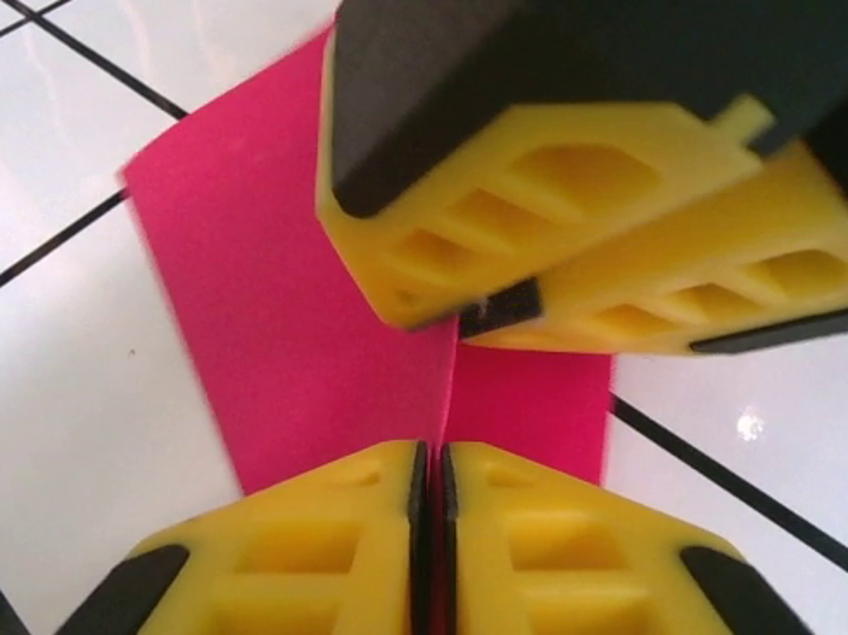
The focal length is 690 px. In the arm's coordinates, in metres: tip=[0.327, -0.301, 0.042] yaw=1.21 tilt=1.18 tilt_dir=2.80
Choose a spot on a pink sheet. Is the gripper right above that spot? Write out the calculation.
Pink sheet: at (311, 383)
Where the gripper would land: (444, 549)
Error right in the picture ~ -0.025 m
Error up in the picture ~ 0.030 m
Picture right, in the arm's axes = (cos(yaw), sin(yaw)) = (cos(1.21), sin(1.21)) = (0.353, 0.936)
Picture up, in the arm's axes = (-sin(yaw), cos(yaw)) = (-0.936, 0.353)
Move = error right * picture right + error up * picture up = -0.025 * (0.353, 0.936) + 0.030 * (-0.936, 0.353) = (-0.037, -0.013) m
New position = tip + move = (0.327, -0.301) + (-0.037, -0.013) = (0.290, -0.314) m
Distance to move = sqrt((-0.037)**2 + (-0.013)**2) = 0.039 m
Lined up (within 0.02 m)? 0.039 >= 0.02, so no
